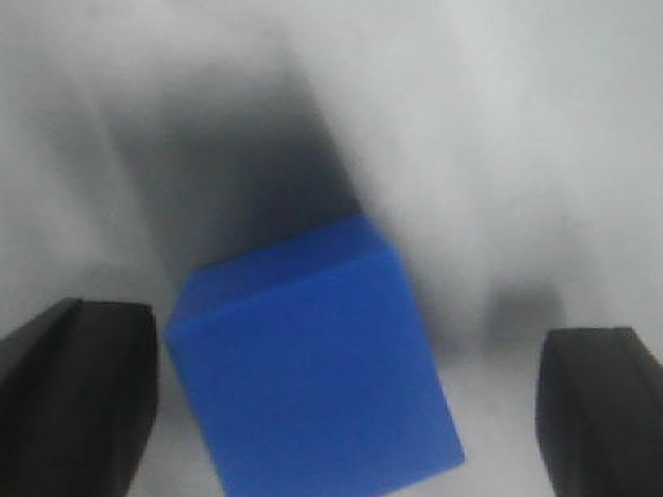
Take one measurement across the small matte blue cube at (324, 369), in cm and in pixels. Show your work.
True size ≈ 3.5 cm
Edge pixels: (199, 419), (423, 331)
Size in pixels = √((423 - 199)² + (419 - 331)²) = 241 px
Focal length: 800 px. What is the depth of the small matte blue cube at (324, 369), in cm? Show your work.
Distance from the camera = focal length × true size / size in pixels = 800 × 3.5 / 241 = 11.6 cm
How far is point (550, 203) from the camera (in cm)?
15.7
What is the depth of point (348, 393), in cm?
12.0
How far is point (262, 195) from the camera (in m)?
0.147
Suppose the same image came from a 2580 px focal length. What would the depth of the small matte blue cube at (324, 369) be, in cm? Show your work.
Distance from the camera = focal length × true size / size in pixels = 2580 × 3.5 / 241 = 37.5 cm
